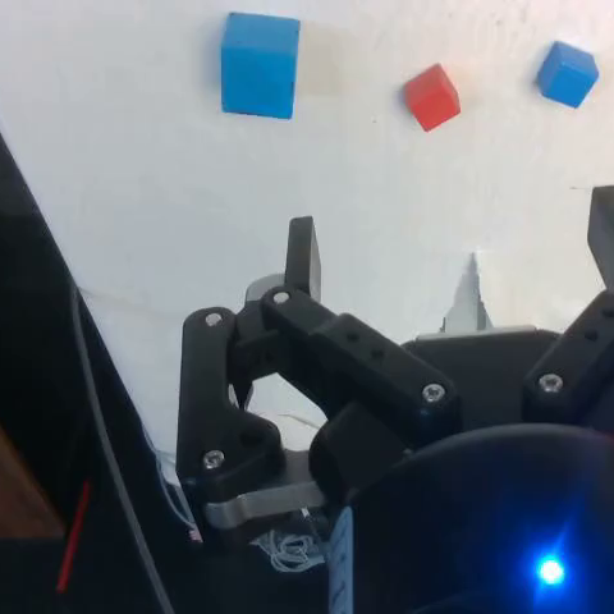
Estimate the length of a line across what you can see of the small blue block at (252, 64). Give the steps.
Actual size ≈ 4.9 cm
Edges: (222, 62), (296, 68)
Apparent size = √((296 − 222)² + (68 − 62)²) = 74 px
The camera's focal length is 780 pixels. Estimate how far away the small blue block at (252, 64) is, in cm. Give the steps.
Distance = focal length × actual size ÷ apparent size = 780 × 4.9 ÷ 74 = 51.6 cm
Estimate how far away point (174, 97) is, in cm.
59.1
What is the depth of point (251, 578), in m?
1.13
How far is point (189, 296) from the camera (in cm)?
74.6
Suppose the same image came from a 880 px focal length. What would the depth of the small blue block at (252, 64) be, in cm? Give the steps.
Distance = focal length × actual size ÷ apparent size = 880 × 4.9 ÷ 74 = 58.3 cm
